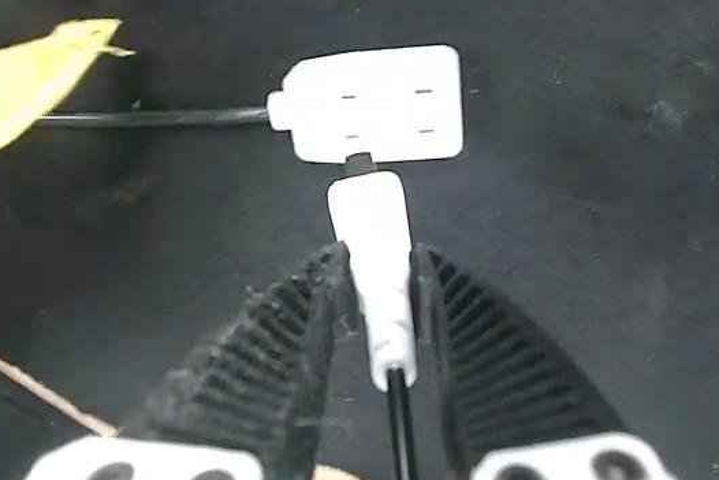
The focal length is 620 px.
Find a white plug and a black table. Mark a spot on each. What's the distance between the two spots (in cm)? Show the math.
White plug: pixel (372, 211), depth: about 13.1 cm
Black table: pixel (671, 63), depth: about 18.5 cm
Gap across the image: about 9.5 cm
Depth gap = 18.5 - 13.1 = 5.4 cm
Distance = sqrt(gap across the image^2 + depth gap^2) = sqrt(9.5^2 + 5.4^2) = 10.9 cm
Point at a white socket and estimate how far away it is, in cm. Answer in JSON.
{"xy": [373, 104], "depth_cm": 17.5}
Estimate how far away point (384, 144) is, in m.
0.18
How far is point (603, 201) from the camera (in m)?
0.21
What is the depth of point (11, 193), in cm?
21.2
